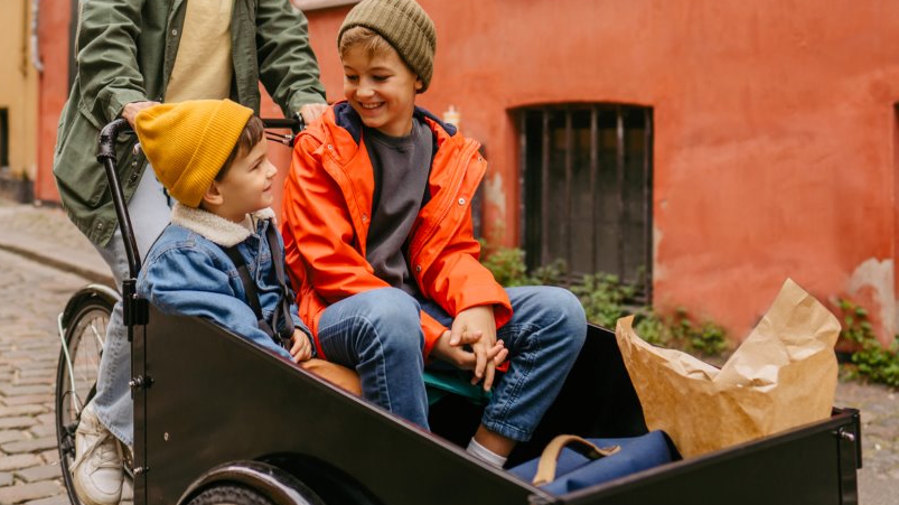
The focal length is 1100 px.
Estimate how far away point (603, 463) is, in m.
2.002
